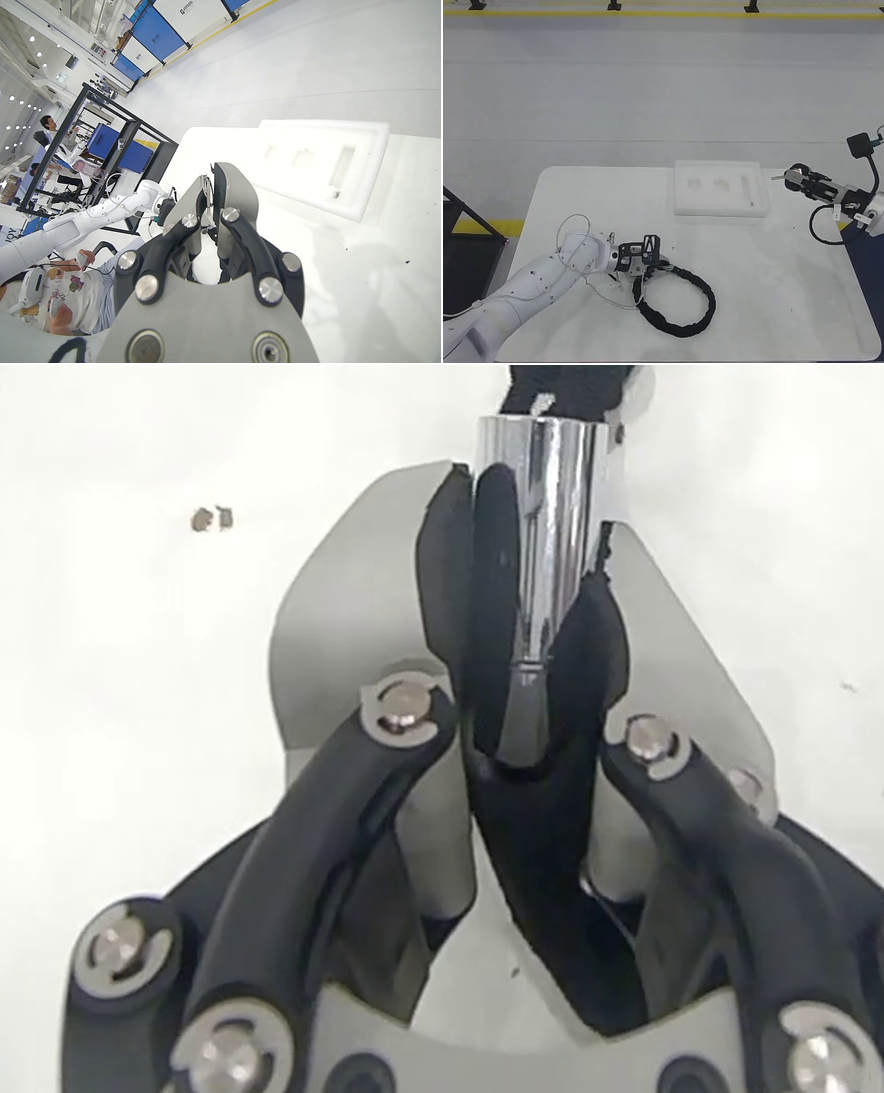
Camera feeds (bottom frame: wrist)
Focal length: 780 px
Question: distance camera the spot at [412, 798]
[cm]
Answer: 9.0 cm

Question: Find the distance between the spot at [883, 637] and the camera. [cm]
Answer: 12.8 cm

Question: Along the viewing direction, how far away is the spot at [313, 643], in cm?
Answer: 9.5 cm

Question: Looking at this photo, would you say the spot at [7, 912] is nearer to the camera than the spot at [661, 800]? Write 1 for yes and 0 for no.
Answer: 0

Question: Next: the spot at [647, 415] or the spot at [217, 897], which is closer to the camera?
Answer: the spot at [217, 897]

Question: Based on this photo, what's the distance between the spot at [313, 643] and the spot at [412, 798], in cm?
Answer: 2.2 cm

